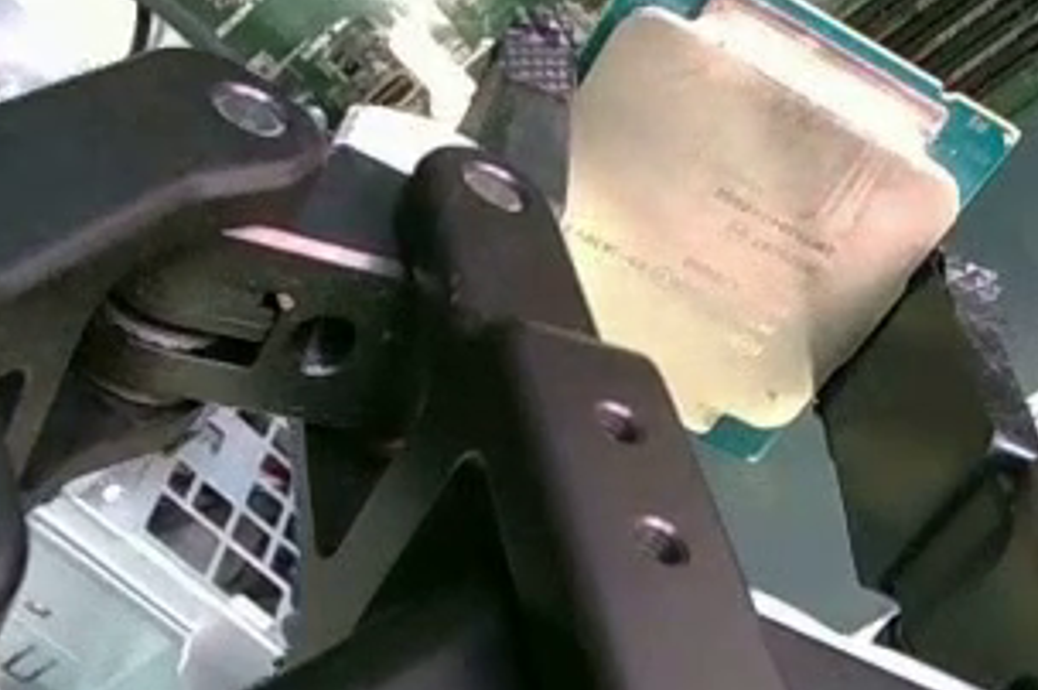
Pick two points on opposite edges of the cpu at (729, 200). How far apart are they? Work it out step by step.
Physical size ~ 4.2 cm
Endpoints: (570, 101), (892, 302)
Apparent size = sqrt((892 - 570)**2 + (302 - 101)**2) = 380 px
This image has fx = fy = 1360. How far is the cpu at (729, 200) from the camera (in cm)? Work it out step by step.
Distance from the camera = focal length * physical size / apparent size = 1360 * 4.2 / 380 = 15.0 cm
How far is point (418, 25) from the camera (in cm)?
33.3
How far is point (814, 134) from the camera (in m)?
0.139
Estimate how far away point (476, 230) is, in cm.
10.4
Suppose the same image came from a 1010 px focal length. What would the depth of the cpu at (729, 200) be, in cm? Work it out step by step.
Distance from the camera = focal length * physical size / apparent size = 1010 * 4.2 / 380 = 11.2 cm
